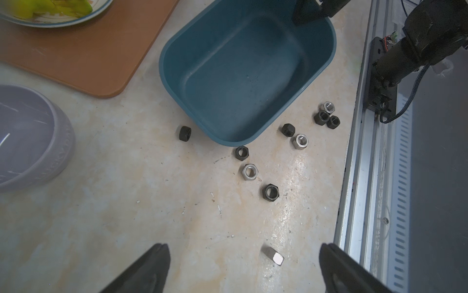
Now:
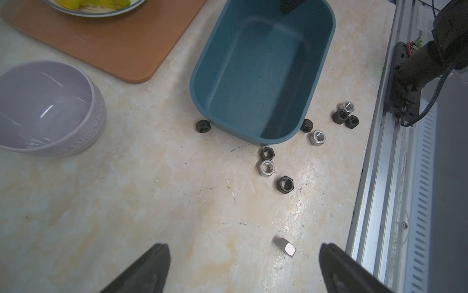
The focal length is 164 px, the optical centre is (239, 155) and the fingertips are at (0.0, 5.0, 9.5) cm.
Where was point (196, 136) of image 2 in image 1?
[176, 151]
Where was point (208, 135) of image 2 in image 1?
[189, 148]
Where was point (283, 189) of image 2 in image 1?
[269, 197]
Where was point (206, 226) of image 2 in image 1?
[193, 243]
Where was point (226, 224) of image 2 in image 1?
[213, 239]
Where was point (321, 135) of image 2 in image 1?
[304, 139]
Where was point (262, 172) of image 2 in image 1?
[245, 177]
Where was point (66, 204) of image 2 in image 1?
[38, 237]
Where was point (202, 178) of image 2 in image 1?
[185, 194]
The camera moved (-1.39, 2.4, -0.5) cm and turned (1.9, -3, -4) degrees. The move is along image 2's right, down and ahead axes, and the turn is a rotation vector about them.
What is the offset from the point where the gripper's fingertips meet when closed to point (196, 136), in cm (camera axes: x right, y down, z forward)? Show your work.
In image 1: (176, 151)
Lens distortion: small, but non-square pixels can throw off triangulation
Estimated depth ≈ 26.5 cm
Right of the camera ≈ -6.9 cm
Down from the camera ≈ -2.8 cm
From the fingertips = (right, down, depth) − fingertips = (-6.9, -2.8, 26.5) − (0.0, 5.0, 9.5) = (-6.9, -7.8, 17.0) cm
If I closed now, would that point be between the fingertips? no
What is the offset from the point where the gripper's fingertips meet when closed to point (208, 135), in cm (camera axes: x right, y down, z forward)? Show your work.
In image 1: (189, 148)
Lens distortion: small
Without the rotation = (189, 148) rotated by (-1.9, 3, 4) degrees = (199, 150)
Shift in y = 150 − 135 = 15 px
Pixels from centre = 150 − 155 = -5 px
Depth = (focal length × move down − pixels from centre × move ahead) / shift = (164 × 2.4 − (-5) × (-0.5)) / 15 = (393.6 − 2.5) / 15 = 391.1 / 15 = 26.1 cm
Right of the camera ≈ -4.9 cm
Down from the camera ≈ -2.9 cm
From the fingertips = (right, down, depth) − fingertips = (-4.9, -2.9, 26.1) − (0.0, 5.0, 9.5) = (-4.9, -7.9, 16.6) cm
If I closed now, would that point be between the fingertips? no
